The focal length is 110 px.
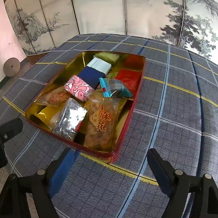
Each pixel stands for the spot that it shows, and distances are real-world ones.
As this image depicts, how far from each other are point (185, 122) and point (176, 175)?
162mm

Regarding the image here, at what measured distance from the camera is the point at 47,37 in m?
1.15

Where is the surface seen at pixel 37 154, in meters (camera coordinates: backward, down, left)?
(-0.167, 0.082, 0.133)

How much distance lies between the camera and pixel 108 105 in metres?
0.17

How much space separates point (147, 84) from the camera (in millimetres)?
251

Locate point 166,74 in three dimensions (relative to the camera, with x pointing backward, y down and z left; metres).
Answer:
(-0.274, -0.100, -0.160)

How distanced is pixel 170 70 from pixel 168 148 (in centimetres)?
23.4

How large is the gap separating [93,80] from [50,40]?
1514mm

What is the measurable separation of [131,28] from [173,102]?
37.77 inches

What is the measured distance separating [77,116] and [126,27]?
104.9 centimetres

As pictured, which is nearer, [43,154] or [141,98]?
[43,154]

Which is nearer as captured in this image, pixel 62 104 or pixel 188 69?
pixel 62 104

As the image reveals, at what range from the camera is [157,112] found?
201 mm

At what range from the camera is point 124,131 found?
0.13 m

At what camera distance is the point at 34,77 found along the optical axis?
33.5 centimetres

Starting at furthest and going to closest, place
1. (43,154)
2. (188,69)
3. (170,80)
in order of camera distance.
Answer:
(188,69) → (170,80) → (43,154)

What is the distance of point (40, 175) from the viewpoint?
0.196ft

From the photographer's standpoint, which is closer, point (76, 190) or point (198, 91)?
point (76, 190)

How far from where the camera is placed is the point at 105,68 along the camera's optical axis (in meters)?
0.27

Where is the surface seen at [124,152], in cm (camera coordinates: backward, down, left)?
(-16.3, 6.7, -2.5)

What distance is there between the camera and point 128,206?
11.0cm

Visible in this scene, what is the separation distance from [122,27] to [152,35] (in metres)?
0.29

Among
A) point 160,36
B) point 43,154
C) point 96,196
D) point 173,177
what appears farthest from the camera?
point 160,36
